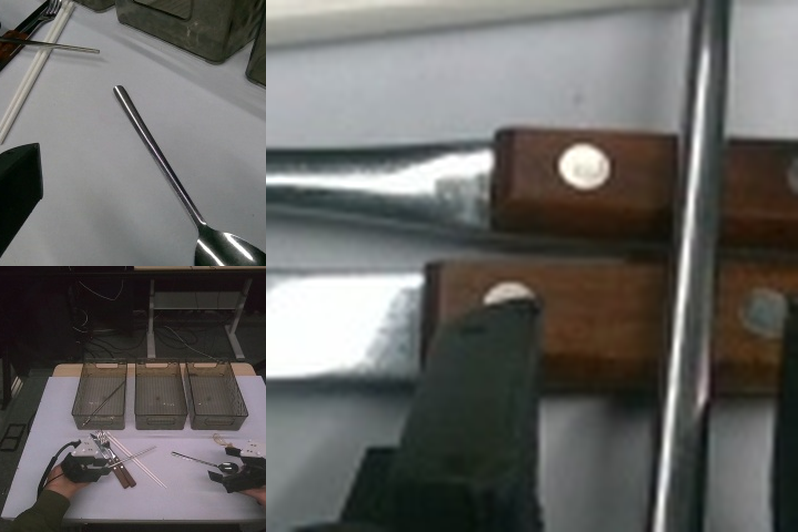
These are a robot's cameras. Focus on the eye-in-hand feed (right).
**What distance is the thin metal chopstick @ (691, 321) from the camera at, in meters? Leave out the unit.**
0.116

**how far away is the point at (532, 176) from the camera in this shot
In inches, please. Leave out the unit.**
4.9

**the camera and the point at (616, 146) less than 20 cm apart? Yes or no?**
yes

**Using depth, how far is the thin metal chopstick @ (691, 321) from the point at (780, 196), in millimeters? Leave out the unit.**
20

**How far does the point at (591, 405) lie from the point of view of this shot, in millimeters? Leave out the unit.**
123

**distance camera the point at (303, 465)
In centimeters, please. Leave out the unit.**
11.7

